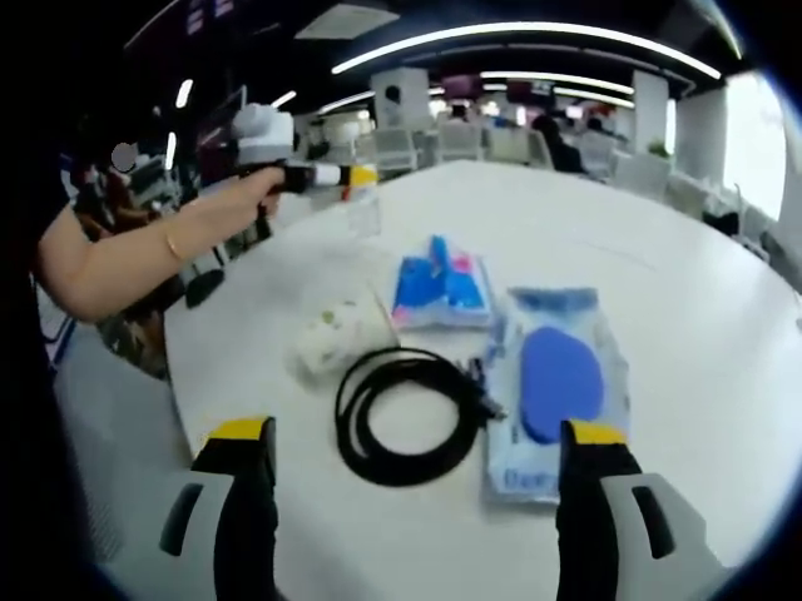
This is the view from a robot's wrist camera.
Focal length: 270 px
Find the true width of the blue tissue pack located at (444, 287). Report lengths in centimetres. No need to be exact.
Approximately 11 centimeters
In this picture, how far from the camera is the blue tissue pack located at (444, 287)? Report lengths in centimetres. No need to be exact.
Approximately 27 centimeters
